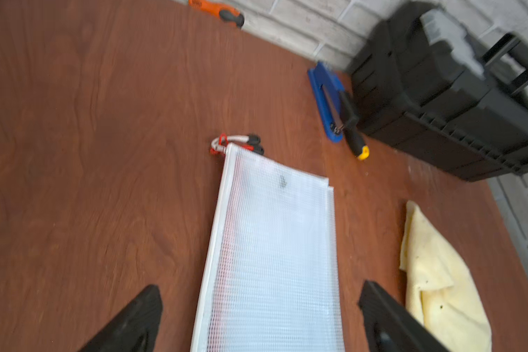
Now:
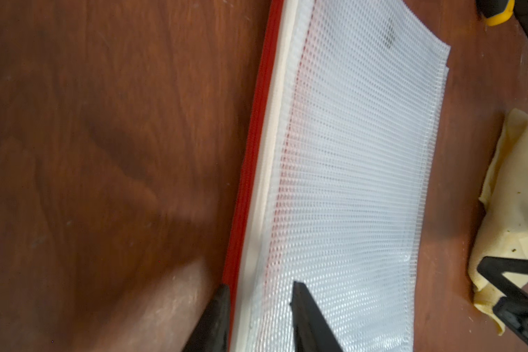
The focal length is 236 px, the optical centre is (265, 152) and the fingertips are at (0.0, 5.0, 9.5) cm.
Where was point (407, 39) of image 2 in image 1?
[295, 181]
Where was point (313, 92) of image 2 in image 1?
[239, 220]
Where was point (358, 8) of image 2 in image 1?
[260, 177]
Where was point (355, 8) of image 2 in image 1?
[258, 178]
